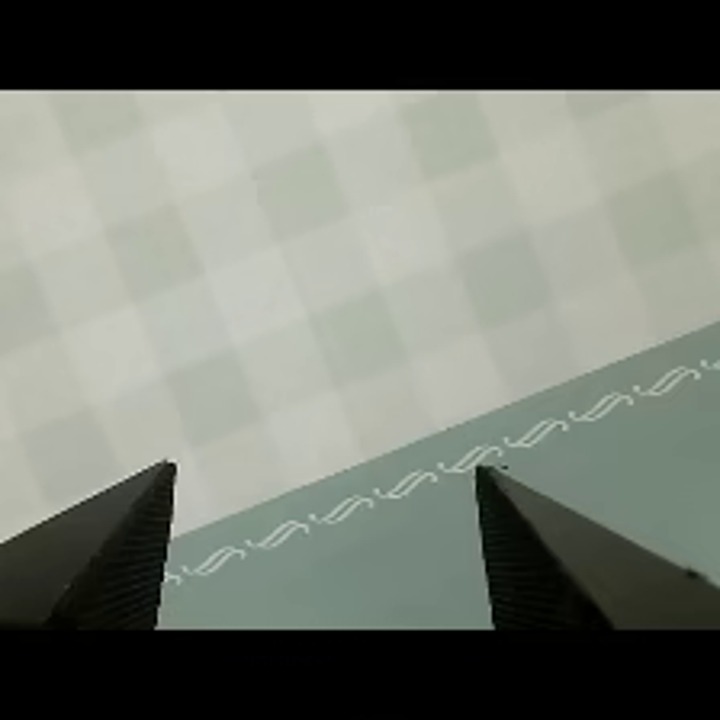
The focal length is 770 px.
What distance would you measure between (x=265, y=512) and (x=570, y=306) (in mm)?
183

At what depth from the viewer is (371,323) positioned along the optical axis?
0.384 meters

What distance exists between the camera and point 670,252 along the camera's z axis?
15.02 inches

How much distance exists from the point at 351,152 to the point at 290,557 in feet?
0.669

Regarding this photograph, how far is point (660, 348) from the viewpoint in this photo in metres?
0.384

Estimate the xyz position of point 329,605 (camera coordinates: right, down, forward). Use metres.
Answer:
(-0.003, 0.118, 0.389)

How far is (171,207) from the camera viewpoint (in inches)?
15.03

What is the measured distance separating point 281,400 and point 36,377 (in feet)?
0.402

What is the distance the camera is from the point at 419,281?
0.383m

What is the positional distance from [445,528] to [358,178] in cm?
18.0

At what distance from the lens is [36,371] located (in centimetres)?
38.6

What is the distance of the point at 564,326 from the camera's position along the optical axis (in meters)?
0.384

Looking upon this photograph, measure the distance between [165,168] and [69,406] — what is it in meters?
0.128

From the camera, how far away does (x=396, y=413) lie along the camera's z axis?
38.6cm

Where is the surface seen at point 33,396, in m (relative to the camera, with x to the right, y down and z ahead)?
(-0.151, 0.012, 0.386)

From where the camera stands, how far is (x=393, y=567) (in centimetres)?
38.8

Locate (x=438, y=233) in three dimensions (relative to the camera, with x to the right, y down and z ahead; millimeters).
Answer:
(51, -69, 382)

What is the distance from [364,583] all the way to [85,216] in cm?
23.0
